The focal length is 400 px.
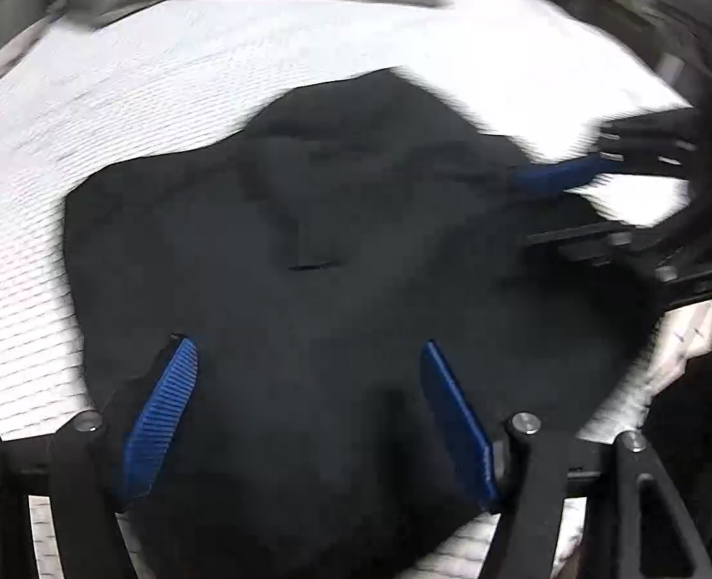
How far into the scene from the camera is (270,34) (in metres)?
0.432

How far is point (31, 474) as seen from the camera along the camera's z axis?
0.052 m

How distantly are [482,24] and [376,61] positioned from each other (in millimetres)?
315

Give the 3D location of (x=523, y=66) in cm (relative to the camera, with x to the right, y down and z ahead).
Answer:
(24.5, -30.0, 46.4)

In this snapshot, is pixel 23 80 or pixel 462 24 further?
pixel 462 24

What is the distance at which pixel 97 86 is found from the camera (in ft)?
1.090

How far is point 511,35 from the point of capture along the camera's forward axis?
542 millimetres

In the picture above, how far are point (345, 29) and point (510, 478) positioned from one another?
1.808 ft

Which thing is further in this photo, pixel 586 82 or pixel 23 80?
pixel 586 82

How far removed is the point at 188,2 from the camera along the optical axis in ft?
1.627

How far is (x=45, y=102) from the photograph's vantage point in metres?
0.310

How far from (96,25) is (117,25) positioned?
0.160 ft

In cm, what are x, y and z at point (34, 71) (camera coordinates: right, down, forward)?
(-43.1, -28.7, 35.0)

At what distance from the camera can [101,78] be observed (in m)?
0.344

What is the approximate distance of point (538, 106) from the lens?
1.305ft

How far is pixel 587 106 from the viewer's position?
427 mm

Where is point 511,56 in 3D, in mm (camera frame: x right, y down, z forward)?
(239, -327, 482)

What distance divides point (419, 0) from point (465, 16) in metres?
0.091

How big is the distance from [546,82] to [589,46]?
347mm

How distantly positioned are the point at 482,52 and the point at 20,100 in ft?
2.009
